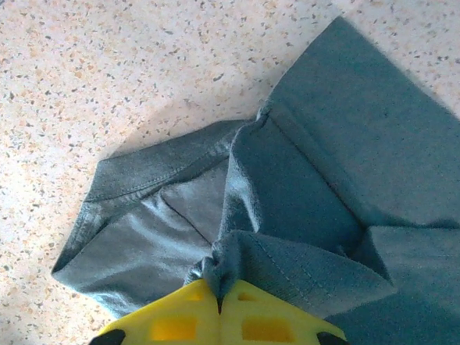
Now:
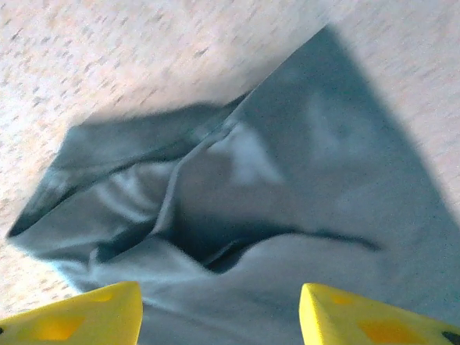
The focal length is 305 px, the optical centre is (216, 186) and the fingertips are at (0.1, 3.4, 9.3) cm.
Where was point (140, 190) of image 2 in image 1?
[168, 213]
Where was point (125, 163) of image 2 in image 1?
[152, 189]
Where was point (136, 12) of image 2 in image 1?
[153, 52]
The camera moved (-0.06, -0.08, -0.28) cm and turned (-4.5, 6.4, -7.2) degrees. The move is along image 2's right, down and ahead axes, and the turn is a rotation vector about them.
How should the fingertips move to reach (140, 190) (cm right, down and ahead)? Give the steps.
Match in image 1: (168, 213)
Lens distortion: small
With the camera's turn undone = (168, 213) rotated by (4.5, -6.4, 7.2) degrees = (131, 181)
Disparity in x = 131 - 140 = -9 px, too small to triangulate
Estimated depth ≈ 18.5 cm
Right of the camera = (x - centre x) * depth / focal length = (140 - 216) * 18.5 / 305 = -4.6 cm
Down from the camera = (y - centre y) * depth / focal length = (190 - 186) * 18.5 / 305 = 0.2 cm
Offset = (right, down, depth) - fingertips = (-4.6, 0.2, 18.5) - (0.1, 3.4, 9.3) = (-4.7, -3.2, 9.2) cm
If I closed now, would that point be between the fingertips? no
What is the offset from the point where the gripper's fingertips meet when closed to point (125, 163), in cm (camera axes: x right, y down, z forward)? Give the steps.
Match in image 1: (152, 189)
Lens distortion: small
With the camera's turn undone = (152, 189) rotated by (4.5, -6.4, 7.2) degrees = (117, 154)
Disparity in y = 154 - 163 = -9 px, too small to triangulate
Estimated depth ≈ 18.8 cm
Right of the camera = (x - centre x) * depth / focal length = (125 - 216) * 18.8 / 305 = -5.6 cm
Down from the camera = (y - centre y) * depth / focal length = (163 - 186) * 18.8 / 305 = -1.4 cm
Offset = (right, down, depth) - fingertips = (-5.6, -1.4, 18.8) - (0.1, 3.4, 9.3) = (-5.7, -4.8, 9.5) cm
If I closed now, would that point be between the fingertips? no
